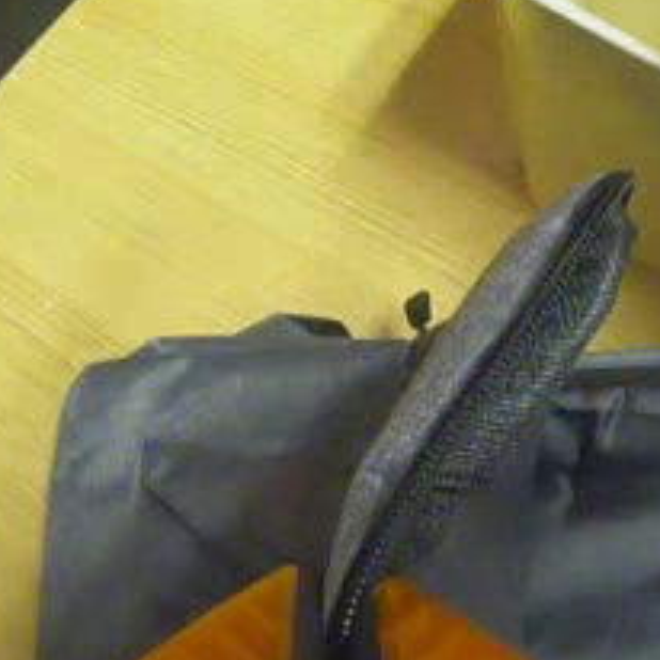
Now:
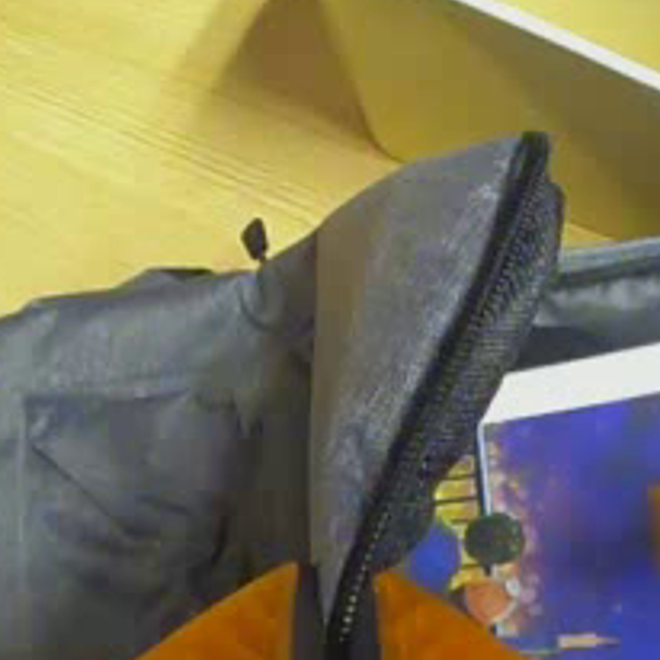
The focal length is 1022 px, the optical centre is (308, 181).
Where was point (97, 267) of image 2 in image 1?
[229, 307]
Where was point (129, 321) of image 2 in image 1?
[269, 377]
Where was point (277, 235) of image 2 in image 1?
[438, 303]
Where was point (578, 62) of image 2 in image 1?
out of view
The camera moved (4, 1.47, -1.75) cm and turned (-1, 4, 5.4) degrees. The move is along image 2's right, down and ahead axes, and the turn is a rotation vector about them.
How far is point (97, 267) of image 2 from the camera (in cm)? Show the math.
In image 1: (229, 307)
Lens distortion: too large to triangulate
Depth ≈ 50.2 cm
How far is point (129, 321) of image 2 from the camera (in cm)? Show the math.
In image 1: (269, 377)
Lens distortion: too large to triangulate
Depth ≈ 43.1 cm
